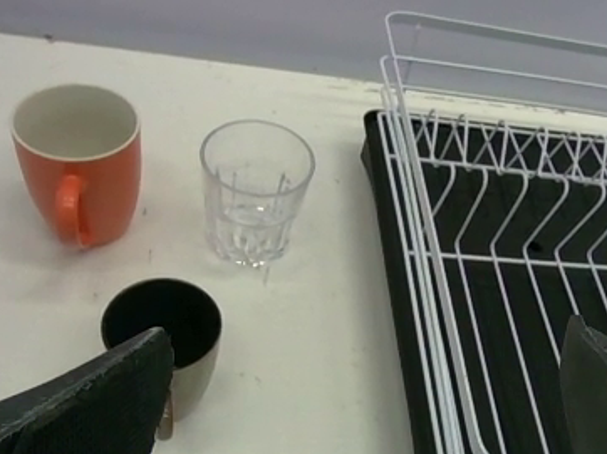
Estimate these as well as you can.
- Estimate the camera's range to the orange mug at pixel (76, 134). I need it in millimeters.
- about 467 mm
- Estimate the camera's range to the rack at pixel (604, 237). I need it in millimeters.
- about 577 mm
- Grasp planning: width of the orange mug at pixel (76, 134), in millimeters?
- about 76 mm
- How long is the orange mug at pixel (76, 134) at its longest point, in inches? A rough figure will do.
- about 5 in
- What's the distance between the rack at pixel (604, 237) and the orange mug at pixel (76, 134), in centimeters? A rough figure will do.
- about 43 cm
